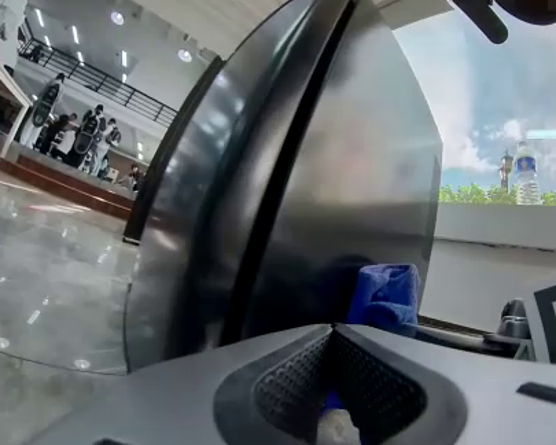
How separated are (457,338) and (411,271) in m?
0.077

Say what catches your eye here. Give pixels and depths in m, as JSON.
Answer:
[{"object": "cloth", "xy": [386, 295], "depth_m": 0.153}]

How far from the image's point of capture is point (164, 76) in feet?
21.401

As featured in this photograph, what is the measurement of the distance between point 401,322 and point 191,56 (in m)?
9.333

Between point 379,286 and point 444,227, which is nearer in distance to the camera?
point 379,286

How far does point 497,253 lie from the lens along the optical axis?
0.294 meters

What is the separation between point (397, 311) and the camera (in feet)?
0.438

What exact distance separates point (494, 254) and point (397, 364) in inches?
19.24

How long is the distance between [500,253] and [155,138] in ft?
31.469

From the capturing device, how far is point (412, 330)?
0.120 metres

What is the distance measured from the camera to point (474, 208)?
1.126ft

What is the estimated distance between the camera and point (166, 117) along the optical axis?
24.916 feet

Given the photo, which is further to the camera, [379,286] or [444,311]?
[444,311]

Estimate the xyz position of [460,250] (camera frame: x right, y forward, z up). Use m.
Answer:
(0.430, 0.369, -0.069)

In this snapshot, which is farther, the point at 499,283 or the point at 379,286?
the point at 499,283

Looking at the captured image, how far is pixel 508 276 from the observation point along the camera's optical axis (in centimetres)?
26.3

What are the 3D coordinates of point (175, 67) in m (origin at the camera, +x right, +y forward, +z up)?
(-4.001, 6.498, 5.465)

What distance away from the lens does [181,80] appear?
689.5 centimetres
